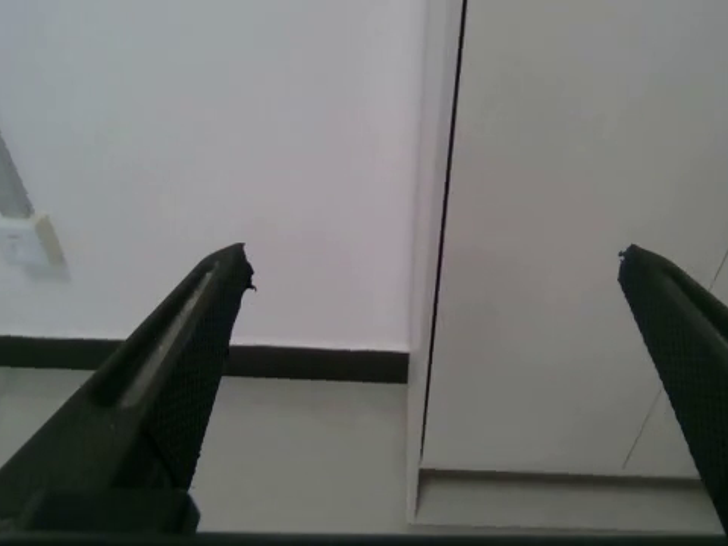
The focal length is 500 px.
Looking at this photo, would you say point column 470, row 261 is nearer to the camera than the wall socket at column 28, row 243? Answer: Yes.
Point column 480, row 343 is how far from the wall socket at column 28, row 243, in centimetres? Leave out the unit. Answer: 70.4
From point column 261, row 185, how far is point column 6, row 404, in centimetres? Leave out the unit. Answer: 61.5
